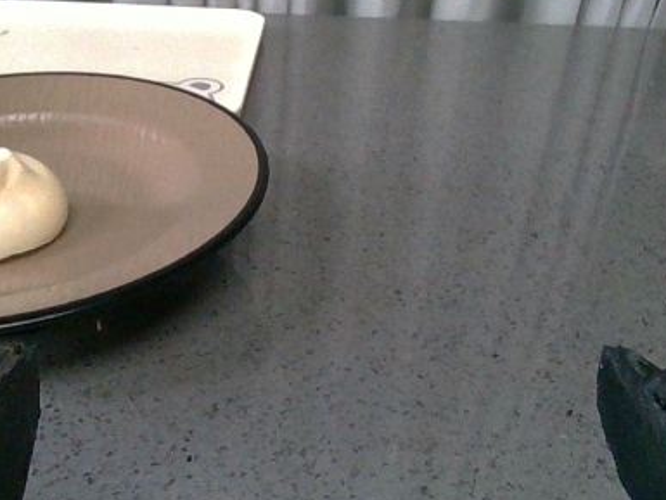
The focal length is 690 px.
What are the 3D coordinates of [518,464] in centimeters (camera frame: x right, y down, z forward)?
(5.9, 6.9, 23.5)

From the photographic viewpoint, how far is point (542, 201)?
39.1cm

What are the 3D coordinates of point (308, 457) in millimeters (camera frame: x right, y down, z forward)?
(-8, 67, 228)

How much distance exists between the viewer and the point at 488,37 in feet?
2.159

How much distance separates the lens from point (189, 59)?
0.547m

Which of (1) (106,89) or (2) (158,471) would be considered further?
(1) (106,89)

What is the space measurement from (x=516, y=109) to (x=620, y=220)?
0.154m

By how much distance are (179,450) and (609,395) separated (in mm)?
156

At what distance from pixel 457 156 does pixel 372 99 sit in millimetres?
101

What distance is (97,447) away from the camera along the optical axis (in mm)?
222

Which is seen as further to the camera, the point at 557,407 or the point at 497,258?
the point at 497,258

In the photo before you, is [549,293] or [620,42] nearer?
[549,293]

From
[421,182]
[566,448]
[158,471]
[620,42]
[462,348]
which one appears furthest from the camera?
[620,42]

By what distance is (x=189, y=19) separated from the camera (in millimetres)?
622

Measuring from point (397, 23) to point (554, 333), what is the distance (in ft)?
1.532

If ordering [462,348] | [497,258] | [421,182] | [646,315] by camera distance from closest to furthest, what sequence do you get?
1. [462,348]
2. [646,315]
3. [497,258]
4. [421,182]

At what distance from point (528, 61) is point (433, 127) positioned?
0.597 feet

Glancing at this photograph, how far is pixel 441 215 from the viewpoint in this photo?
1.214ft

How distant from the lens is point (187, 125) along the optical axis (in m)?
0.338

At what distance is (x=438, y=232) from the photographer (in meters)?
0.356

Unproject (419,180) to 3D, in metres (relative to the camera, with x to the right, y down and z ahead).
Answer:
(0.049, -0.040, 0.403)

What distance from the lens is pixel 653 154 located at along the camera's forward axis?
0.454 metres

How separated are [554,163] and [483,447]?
24.2 centimetres
